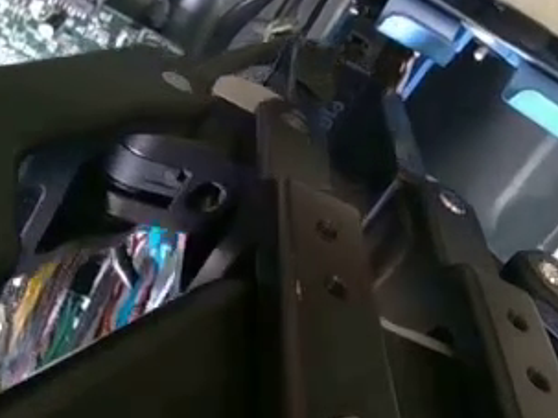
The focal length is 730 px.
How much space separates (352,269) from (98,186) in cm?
3.7

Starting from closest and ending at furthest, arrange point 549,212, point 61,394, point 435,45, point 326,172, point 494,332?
point 61,394 < point 494,332 < point 326,172 < point 435,45 < point 549,212

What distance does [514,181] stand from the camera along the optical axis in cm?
19.8

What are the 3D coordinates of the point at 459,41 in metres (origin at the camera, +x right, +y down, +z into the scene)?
(0.037, -0.034, 0.145)

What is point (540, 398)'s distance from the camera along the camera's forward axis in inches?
3.18

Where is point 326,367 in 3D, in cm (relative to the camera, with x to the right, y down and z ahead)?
(0.5, 1.5, 7.3)

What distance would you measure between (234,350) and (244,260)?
0.018m

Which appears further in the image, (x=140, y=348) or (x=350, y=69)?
(x=350, y=69)

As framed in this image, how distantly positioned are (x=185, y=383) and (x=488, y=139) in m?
0.166

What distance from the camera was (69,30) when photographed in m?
0.291

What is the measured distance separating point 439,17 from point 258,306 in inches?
3.39

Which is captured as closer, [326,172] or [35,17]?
[326,172]

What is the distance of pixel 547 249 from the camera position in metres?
0.163

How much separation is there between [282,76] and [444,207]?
0.040 m

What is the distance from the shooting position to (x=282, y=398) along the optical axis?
0.068m

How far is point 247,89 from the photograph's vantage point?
4.80 inches

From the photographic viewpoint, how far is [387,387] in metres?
0.075

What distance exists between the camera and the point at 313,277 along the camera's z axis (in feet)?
0.273

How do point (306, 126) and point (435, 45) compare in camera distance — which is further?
point (435, 45)

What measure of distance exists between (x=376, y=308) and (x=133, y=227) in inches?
1.52

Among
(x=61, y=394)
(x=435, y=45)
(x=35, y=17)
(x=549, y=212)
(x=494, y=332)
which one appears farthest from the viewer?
(x=35, y=17)

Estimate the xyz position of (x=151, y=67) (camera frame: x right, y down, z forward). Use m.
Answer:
(-0.019, -0.022, 0.110)

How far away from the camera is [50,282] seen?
0.877 ft
